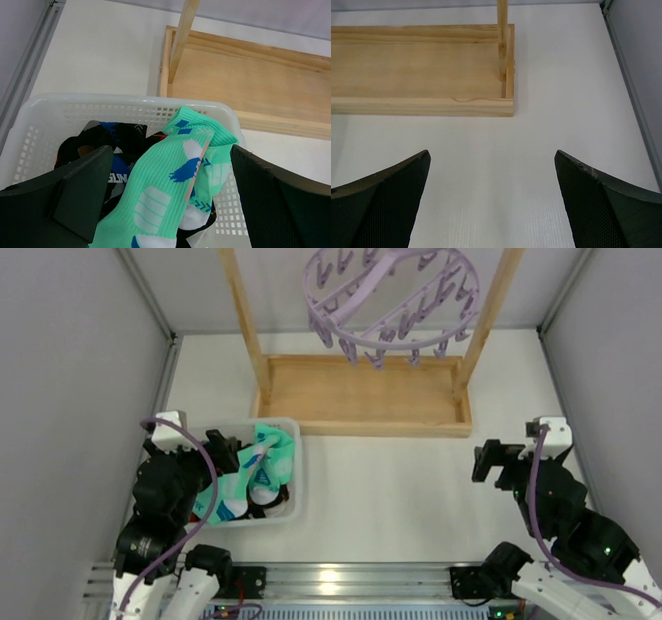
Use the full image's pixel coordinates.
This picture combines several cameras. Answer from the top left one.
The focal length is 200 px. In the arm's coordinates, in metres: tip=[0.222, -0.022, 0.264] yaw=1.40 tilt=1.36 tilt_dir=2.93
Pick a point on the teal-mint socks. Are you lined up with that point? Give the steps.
Teal-mint socks: at (176, 181)
Spot straight below the gripper: (152, 185)
Offset right in the picture ≈ 0.031 m
Offset up in the picture ≈ 0.005 m
Picture right, in the arm's axes = (cos(yaw), sin(yaw)) = (cos(1.40), sin(1.40)) = (0.170, 0.985)
Picture up, in the arm's axes = (-sin(yaw), cos(yaw)) = (-0.985, 0.170)
Move = offset right × picture right + offset up × picture up = 0.031 × (0.170, 0.985) + 0.005 × (-0.985, 0.170) = (0.000, 0.031) m
Goal = tip + move = (0.222, -0.022) + (0.000, 0.031) = (0.222, 0.009) m
Distance to move = √(0.000² + 0.031²) = 0.031 m
Lined up (within 0.02 m)? 0.031 ≥ 0.02, so no
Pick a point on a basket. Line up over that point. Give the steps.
Basket: at (62, 111)
Spot straight below the gripper: (152, 185)
Offset right in the picture ≈ -0.148 m
Offset up in the picture ≈ 0.118 m
Picture right, in the arm's axes = (cos(yaw), sin(yaw)) = (cos(1.40), sin(1.40)) = (0.170, 0.985)
Picture up, in the arm's axes = (-sin(yaw), cos(yaw)) = (-0.985, 0.170)
Move = offset right × picture right + offset up × picture up = -0.148 × (0.170, 0.985) + 0.118 × (-0.985, 0.170) = (-0.141, -0.126) m
Goal = tip + move = (0.222, -0.022) + (-0.141, -0.126) = (0.081, -0.148) m
Distance to move = √((-0.141)² + (-0.126)²) = 0.189 m
Already lined up (within 0.02 m)? 0.189 ≥ 0.02, so no
